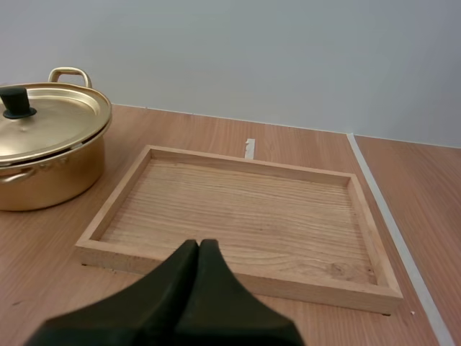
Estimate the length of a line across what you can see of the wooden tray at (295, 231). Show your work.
True size ≈ 26.0 cm
Edge pixels: (105, 203), (382, 246)
Size in pixels = √((382 - 105)² + (246 - 203)²) = 280 px
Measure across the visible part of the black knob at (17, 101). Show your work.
True size ≈ 2.8 cm
Edge pixels: (15, 87), (21, 117)
Size in pixels = √((21 - 15)² + (117 - 87)²) = 31 px
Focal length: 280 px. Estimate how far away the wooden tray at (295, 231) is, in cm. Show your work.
Depth = focal length · true size / size in pixels = 280 · 26.0 / 280 = 26.0 cm
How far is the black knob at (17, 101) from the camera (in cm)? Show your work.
Depth = focal length · true size / size in pixels = 280 · 2.8 / 31 = 25.3 cm
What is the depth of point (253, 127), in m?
0.46
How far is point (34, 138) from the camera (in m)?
0.25
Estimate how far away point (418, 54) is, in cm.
37.9
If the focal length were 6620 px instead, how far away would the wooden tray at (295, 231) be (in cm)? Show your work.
Depth = focal length · true size / size in pixels = 6620 · 26.0 / 280 = 614.7 cm
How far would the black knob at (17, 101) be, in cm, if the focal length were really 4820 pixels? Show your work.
Depth = focal length · true size / size in pixels = 4820 · 2.8 / 31 = 435.4 cm
